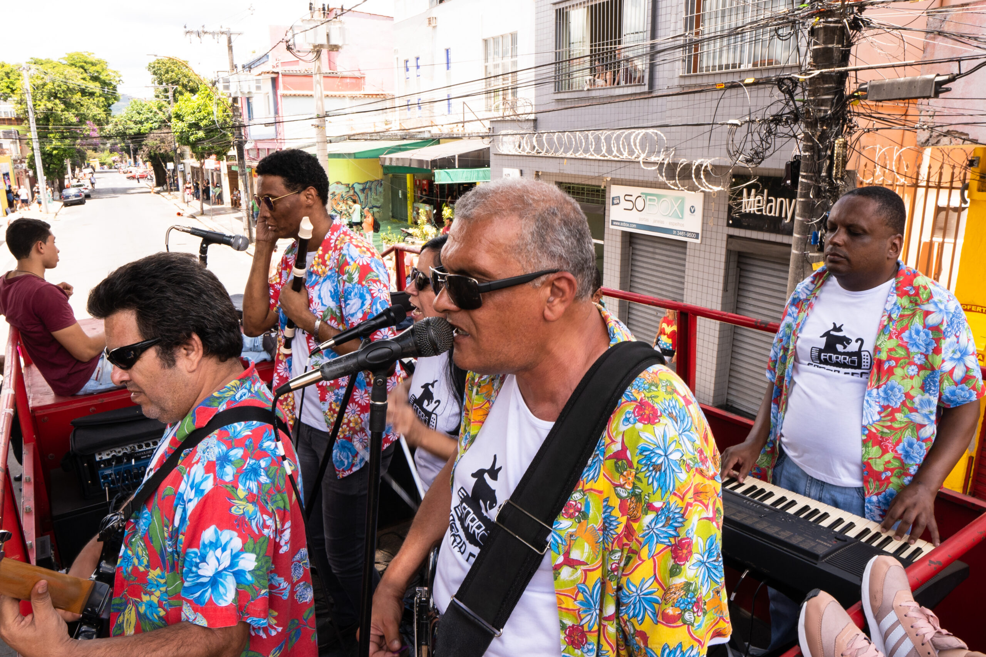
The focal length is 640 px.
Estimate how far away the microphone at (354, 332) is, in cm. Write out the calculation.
Edges: (316, 347), (408, 309)
Physical size across the view ≈ 29.9 cm
Apparent size = √((408 − 316)² + (347 − 309)²) = 100 px
Distance = focal length × physical size / apparent size = 640 × 29.9 / 100 = 191.4 cm
